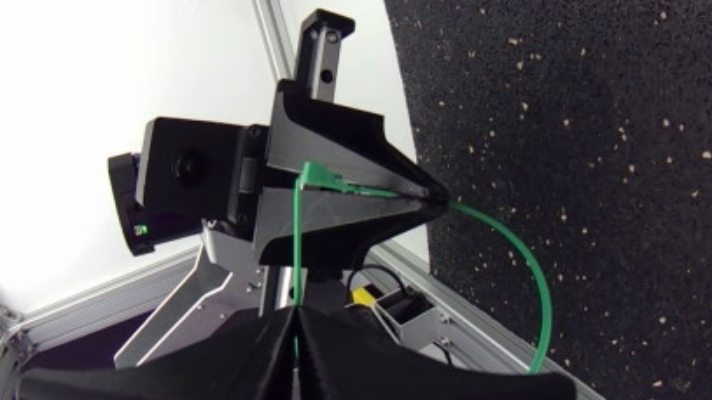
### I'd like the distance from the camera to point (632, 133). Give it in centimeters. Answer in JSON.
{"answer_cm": 20.7}

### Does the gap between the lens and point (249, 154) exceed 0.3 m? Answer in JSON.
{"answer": false}

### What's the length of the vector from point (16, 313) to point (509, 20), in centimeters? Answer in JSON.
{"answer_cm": 94.9}

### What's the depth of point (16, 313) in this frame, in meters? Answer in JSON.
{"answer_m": 0.578}

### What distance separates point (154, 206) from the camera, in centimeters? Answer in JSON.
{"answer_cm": 16.1}

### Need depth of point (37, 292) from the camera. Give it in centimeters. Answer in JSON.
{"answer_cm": 60.4}

